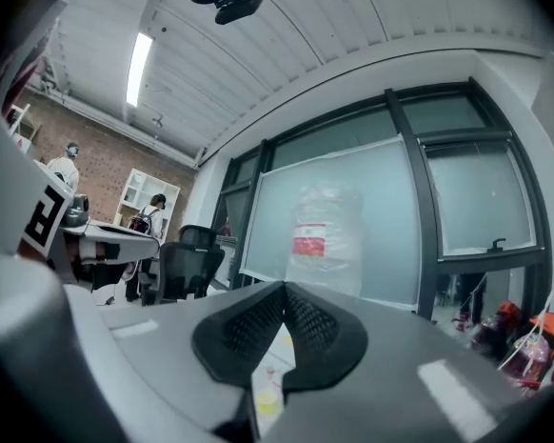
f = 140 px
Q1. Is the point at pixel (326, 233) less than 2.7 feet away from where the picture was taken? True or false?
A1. True

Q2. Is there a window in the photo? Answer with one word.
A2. Yes

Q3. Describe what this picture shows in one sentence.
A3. A wide-angle view past a black gripper shows a grey tabletop with a clear plastic-wrapped object bearing a red and white label, in front of frosted windows, with people and office furniture in the room to the left.

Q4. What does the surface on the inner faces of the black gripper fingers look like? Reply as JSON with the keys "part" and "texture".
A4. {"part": "inner faces of the gripper fingers", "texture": "small repeated bumps or dimples in a grid-like pattern"}

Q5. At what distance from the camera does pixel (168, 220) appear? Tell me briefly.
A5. The camera is separated from pixel (168, 220) by 8 feet.

